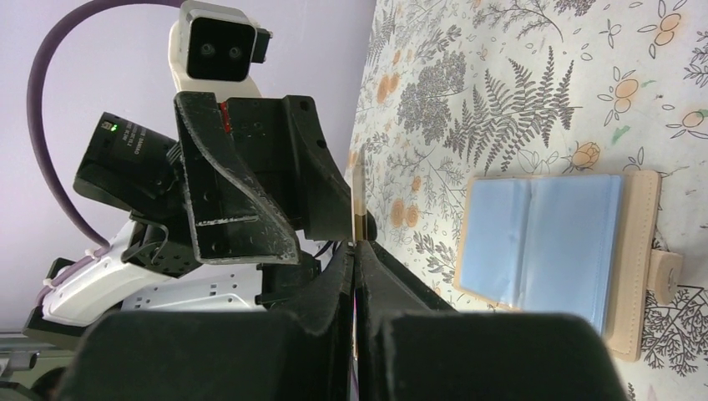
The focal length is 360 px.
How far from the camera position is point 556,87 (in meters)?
0.261

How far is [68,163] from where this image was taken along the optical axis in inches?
25.19

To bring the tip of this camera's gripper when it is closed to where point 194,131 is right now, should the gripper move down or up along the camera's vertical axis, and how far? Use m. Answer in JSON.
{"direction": "up", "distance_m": 0.058}

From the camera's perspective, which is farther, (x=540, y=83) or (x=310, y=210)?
(x=540, y=83)

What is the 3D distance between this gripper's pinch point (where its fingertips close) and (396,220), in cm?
33.5

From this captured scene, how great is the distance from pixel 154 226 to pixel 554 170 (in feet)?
1.092

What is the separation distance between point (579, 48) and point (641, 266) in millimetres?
152

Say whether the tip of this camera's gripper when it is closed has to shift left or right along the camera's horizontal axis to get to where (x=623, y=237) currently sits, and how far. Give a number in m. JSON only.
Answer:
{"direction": "right", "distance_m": 0.148}

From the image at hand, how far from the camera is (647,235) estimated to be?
0.191 meters

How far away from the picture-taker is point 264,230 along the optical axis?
181mm

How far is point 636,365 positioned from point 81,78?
0.818 metres

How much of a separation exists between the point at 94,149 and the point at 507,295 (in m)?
0.328

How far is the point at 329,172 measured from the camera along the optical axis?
0.219m

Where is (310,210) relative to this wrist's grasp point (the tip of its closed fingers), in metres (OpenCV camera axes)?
(-0.030, -0.014, 0.087)

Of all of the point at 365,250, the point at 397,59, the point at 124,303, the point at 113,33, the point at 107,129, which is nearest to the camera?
the point at 365,250

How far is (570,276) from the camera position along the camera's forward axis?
22.1 centimetres

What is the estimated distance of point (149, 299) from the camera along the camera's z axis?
1.543 feet

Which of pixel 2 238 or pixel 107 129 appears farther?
pixel 2 238

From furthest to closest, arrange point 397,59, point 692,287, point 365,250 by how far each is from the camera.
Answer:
point 397,59, point 692,287, point 365,250

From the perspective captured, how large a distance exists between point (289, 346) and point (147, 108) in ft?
2.494

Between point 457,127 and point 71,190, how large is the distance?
2.237ft

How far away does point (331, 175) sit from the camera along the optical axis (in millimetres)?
217

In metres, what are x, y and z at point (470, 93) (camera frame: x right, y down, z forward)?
(0.113, -0.111, 0.359)

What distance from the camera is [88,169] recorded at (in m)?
0.266

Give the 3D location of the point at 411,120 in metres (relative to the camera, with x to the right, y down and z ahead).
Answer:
(0.070, -0.110, 0.472)

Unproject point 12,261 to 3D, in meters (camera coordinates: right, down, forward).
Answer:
(-0.617, 0.102, 0.638)

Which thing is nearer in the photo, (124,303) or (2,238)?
(124,303)
